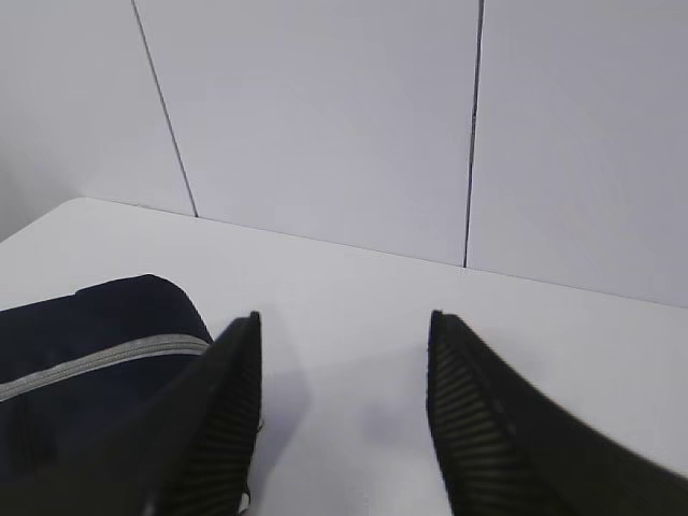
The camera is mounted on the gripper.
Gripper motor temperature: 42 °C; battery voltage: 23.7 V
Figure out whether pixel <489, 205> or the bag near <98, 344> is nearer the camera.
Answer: the bag near <98, 344>
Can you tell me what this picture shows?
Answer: A dark fabric item with a lighter zipper-like strip lies on a plain white surface in front of pale panels, with two blurry black gripper fingers in the foreground.
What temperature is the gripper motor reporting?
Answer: 42 °C
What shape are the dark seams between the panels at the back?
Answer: Thin straight lines
